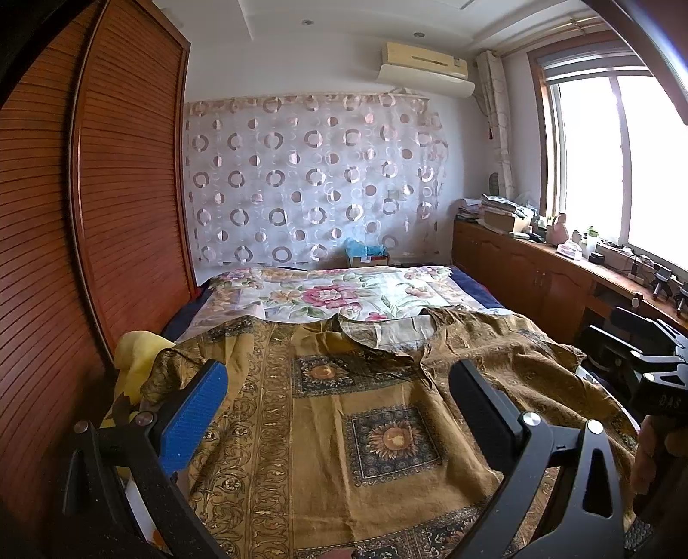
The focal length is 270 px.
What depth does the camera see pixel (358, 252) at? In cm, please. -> 213
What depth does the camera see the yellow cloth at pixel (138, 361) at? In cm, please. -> 42
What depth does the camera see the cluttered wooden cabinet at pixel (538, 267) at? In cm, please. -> 132
